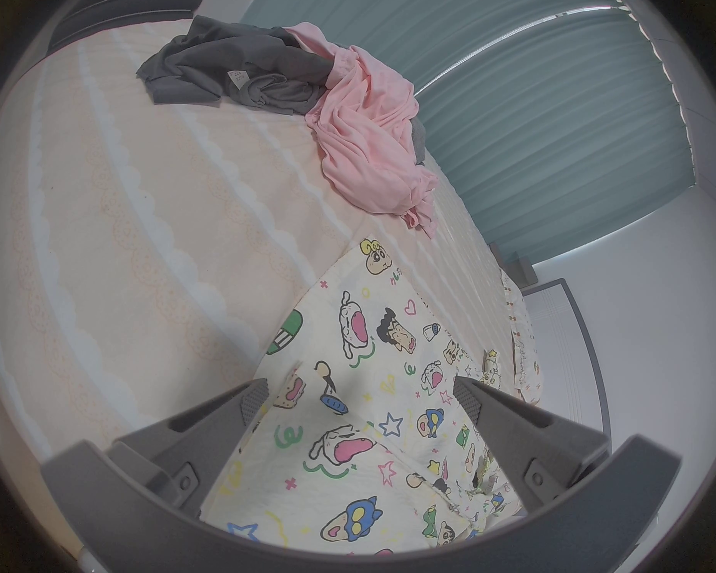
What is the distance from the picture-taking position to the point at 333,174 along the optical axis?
0.220 m

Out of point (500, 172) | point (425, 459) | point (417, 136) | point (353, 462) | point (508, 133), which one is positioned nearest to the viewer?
point (353, 462)

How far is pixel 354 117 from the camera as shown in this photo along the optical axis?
21.7 cm

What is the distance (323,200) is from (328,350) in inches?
6.31

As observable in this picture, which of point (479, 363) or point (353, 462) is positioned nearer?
point (353, 462)

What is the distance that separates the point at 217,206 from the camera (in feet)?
0.417

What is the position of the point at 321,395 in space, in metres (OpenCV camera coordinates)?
(-0.027, 0.080, 0.135)

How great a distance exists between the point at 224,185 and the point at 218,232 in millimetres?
47

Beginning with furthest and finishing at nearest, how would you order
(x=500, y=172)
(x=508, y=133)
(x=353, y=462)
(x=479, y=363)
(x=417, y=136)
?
(x=500, y=172) > (x=508, y=133) > (x=479, y=363) > (x=417, y=136) > (x=353, y=462)

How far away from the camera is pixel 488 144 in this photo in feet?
3.237

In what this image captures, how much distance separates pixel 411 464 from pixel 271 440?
0.506 feet

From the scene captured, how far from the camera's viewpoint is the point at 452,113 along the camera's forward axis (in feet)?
3.085

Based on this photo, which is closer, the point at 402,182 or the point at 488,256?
the point at 402,182

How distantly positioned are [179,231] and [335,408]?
0.551 ft

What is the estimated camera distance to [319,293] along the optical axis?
165 mm

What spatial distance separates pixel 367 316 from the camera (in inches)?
7.74

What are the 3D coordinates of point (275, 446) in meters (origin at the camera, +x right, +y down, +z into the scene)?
(-0.049, 0.096, 0.094)

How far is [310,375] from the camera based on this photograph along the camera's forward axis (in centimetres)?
13.5

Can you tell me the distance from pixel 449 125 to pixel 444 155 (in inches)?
8.16

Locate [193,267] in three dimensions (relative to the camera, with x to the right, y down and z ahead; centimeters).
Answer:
(-10.6, -1.2, 10.5)

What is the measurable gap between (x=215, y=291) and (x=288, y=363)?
0.224 feet

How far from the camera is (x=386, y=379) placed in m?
0.183

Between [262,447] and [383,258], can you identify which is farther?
[383,258]
